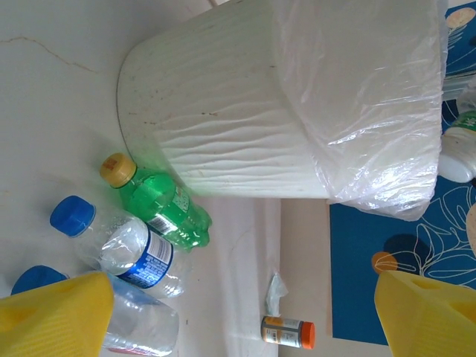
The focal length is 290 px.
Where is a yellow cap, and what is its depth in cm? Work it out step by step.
Pixel: (117, 169)
Edges: (107, 181), (129, 158)
Span in the image = sqrt((129 - 107)**2 + (181 - 158)**2) = 32 px
Physical span ~ 2.9 cm
Depth = focal length * physical span / span in the image = 290 * 2.9 / 32 = 26.3 cm
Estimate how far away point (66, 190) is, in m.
0.263
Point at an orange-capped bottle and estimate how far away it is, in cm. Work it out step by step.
Pixel: (288, 332)
Edges: (261, 328), (314, 336)
Span in the image = sqrt((314 - 261)**2 + (336 - 328)**2) = 54 px
Physical span ~ 11.4 cm
Depth = focal length * physical span / span in the image = 290 * 11.4 / 54 = 61.2 cm
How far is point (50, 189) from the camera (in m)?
0.250
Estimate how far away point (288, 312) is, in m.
0.795
